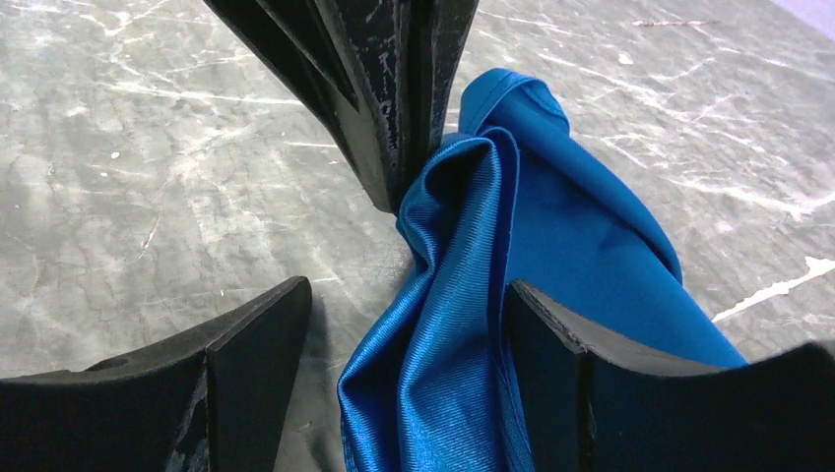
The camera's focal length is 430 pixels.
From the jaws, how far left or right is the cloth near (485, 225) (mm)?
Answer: right: 22
